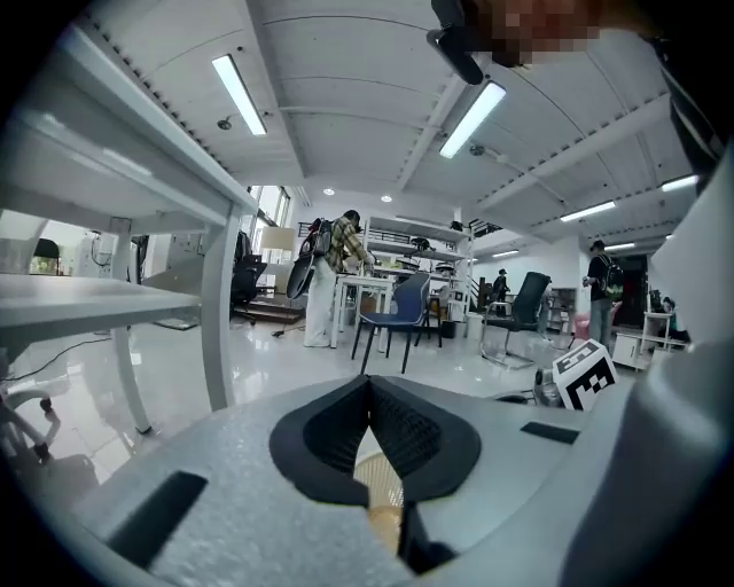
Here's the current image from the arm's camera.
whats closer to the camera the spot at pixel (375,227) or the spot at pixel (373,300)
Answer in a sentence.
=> Of the spot at pixel (375,227) and the spot at pixel (373,300), the shallower in depth is the spot at pixel (373,300).
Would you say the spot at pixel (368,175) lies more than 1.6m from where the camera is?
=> yes
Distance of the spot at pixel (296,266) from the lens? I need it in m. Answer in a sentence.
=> The estimated depth of the spot at pixel (296,266) from the camera is 1.62m.
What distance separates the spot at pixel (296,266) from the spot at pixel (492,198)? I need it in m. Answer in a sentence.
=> The distance from the spot at pixel (296,266) to the spot at pixel (492,198) is 4.00m.
